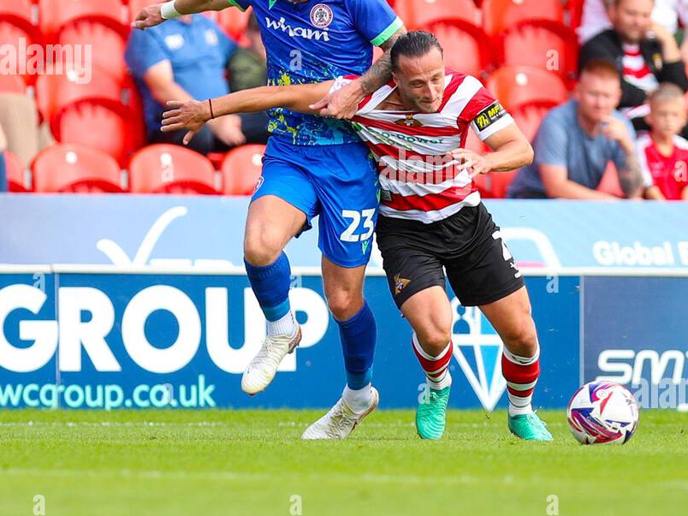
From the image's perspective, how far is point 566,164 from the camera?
14.3 meters

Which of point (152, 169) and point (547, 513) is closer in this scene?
point (547, 513)

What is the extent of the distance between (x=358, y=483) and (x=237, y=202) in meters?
6.75

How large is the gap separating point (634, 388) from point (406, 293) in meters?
4.49

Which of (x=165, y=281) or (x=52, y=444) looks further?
(x=165, y=281)

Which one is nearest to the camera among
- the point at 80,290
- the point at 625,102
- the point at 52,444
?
the point at 52,444

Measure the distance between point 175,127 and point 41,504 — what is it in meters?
2.93

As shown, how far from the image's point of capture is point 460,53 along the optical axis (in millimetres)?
15534

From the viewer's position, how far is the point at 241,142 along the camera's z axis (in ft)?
46.6

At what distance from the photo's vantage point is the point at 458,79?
8.75m

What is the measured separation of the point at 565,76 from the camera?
15.8 metres

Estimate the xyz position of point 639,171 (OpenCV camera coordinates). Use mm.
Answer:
(2354, -688, 14475)

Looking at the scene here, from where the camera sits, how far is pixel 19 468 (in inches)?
282

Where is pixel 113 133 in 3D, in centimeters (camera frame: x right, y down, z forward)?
(-178, -96, 1424)

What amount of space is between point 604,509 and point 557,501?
8.2 inches

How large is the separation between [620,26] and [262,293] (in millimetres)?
7315

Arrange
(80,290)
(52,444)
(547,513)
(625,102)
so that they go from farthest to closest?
(625,102) → (80,290) → (52,444) → (547,513)

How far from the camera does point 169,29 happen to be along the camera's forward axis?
549 inches

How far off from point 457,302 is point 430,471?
6.20 m

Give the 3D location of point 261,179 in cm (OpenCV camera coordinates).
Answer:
(-40, -38, 886)

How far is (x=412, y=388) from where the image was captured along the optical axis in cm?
1270

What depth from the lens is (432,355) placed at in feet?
29.4

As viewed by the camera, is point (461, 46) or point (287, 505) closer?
point (287, 505)
